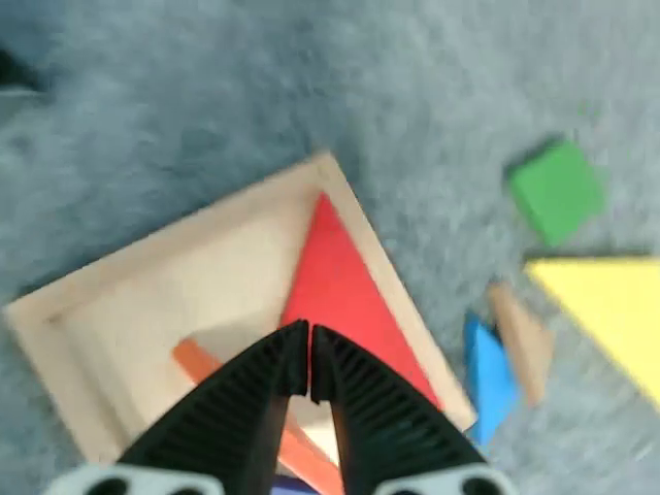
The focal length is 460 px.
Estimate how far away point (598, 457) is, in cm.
20.4
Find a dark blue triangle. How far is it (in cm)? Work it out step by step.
Pixel: (493, 389)
Endpoints: (467, 380), (513, 377)
Apparent size = √((513 - 467)² + (380 - 377)²) = 46 px
Actual size ≈ 1.8 cm
Depth = focal length · actual size / apparent size = 460 · 1.8 / 46 = 18.0 cm
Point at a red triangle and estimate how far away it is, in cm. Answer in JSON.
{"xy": [335, 294], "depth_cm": 17.1}
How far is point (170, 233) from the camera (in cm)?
15.9
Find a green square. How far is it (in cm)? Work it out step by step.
Pixel: (555, 188)
Endpoints: (534, 157), (581, 224)
Apparent size = √((581 - 534)² + (224 - 157)²) = 82 px
Actual size ≈ 3.5 cm
Depth = focal length · actual size / apparent size = 460 · 3.5 / 82 = 19.6 cm
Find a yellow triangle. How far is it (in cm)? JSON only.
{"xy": [611, 294], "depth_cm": 20.3}
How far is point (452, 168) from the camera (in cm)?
19.9
